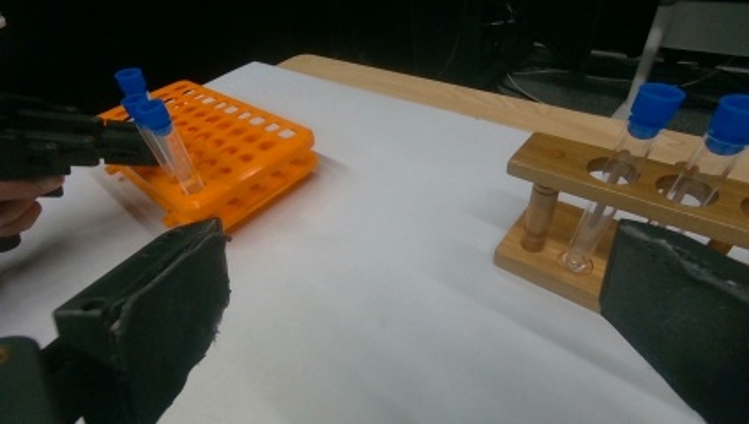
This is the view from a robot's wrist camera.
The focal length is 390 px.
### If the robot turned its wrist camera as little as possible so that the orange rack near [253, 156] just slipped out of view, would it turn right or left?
Right

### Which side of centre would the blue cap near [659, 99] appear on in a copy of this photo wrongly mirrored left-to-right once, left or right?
Left

